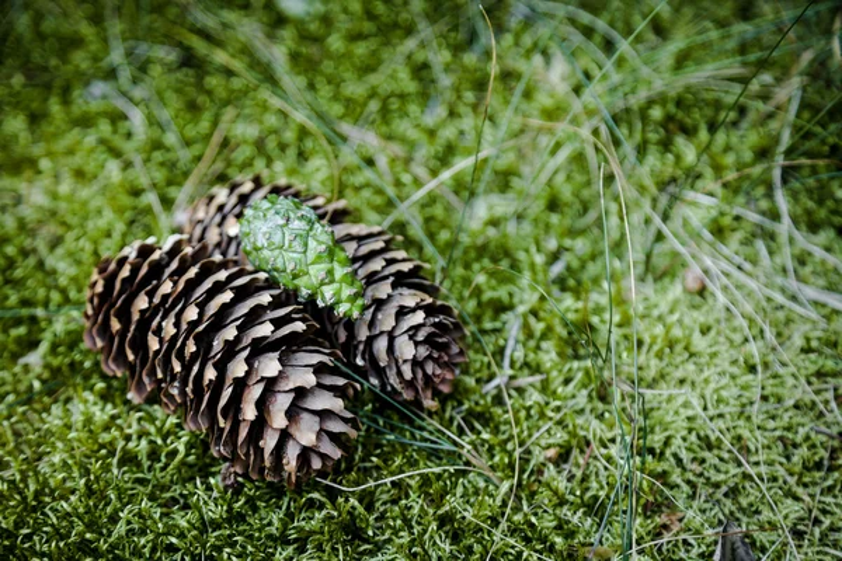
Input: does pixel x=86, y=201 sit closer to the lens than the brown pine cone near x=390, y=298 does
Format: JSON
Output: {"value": false}
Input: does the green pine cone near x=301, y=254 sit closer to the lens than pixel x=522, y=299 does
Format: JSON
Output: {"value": true}
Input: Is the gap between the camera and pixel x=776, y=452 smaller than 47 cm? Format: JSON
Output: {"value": true}
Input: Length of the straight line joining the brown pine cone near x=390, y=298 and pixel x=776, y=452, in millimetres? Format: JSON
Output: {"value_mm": 138}
